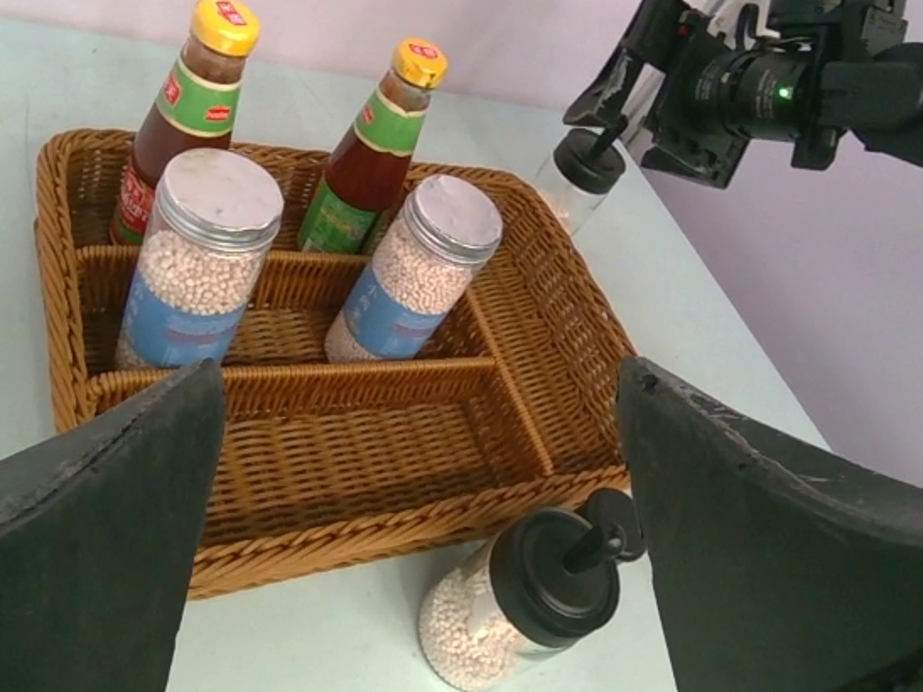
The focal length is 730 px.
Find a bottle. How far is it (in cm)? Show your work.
Position in the image: (193, 110)
Edge pixels: (151, 109), (227, 145)
Size in pixels = sqrt((227 - 151)**2 + (145 - 109)**2) = 84 px
Physical size ~ 4.3 cm
Depth = focal length * physical size / size in pixels = 730 * 4.3 / 84 = 37.4 cm
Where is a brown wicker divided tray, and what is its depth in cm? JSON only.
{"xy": [390, 456], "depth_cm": 47.1}
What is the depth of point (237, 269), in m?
0.35
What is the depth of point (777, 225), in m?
0.82
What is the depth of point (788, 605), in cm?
8.0
